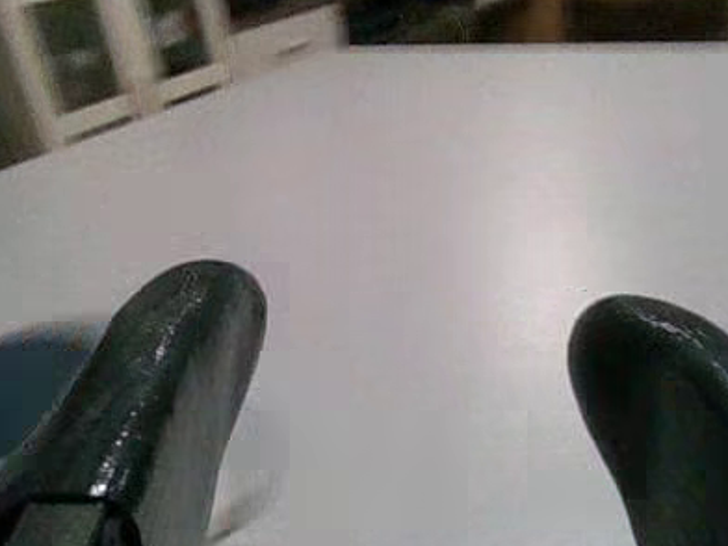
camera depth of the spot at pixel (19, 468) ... 0.065 meters
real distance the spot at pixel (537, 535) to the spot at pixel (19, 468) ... 0.212 meters
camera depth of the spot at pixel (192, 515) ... 0.076 meters
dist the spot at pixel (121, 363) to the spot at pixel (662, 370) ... 0.055 meters
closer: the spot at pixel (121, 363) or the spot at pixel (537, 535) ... The spot at pixel (121, 363)
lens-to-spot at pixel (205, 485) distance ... 0.082 meters
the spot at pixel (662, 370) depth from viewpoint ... 0.081 meters
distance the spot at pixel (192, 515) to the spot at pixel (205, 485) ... 0.006 meters
